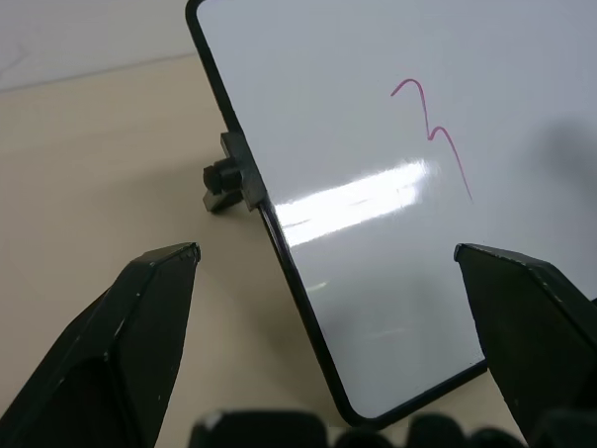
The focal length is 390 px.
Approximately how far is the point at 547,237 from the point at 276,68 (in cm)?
14.9

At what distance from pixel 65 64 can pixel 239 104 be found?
0.268 m

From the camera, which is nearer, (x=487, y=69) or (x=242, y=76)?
(x=242, y=76)

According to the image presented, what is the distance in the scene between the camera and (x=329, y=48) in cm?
18.0

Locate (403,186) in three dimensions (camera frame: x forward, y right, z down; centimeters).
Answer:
(17.3, 4.7, -1.7)

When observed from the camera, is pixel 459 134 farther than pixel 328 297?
Yes

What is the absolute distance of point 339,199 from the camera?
0.166m

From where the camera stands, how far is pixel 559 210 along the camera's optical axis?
18.9 cm

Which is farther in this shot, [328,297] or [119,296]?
[328,297]

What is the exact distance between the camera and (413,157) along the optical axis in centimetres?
17.7

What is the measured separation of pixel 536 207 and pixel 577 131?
55 mm

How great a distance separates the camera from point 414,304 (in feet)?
0.533

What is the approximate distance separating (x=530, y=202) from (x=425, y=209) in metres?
0.057

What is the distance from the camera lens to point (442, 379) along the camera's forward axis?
0.158 meters

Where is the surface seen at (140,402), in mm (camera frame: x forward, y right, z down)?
(67, -27, 31)

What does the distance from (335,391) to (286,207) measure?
0.244ft

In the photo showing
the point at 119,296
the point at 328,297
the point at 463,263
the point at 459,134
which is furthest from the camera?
the point at 459,134

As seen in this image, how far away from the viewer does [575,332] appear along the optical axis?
0.063 metres

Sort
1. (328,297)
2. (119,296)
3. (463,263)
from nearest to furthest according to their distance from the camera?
(119,296)
(463,263)
(328,297)

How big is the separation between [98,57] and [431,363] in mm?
361

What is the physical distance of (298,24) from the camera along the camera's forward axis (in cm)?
18.0

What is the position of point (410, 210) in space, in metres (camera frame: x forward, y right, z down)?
(0.171, 0.049, -0.006)

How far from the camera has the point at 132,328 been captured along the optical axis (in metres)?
0.065
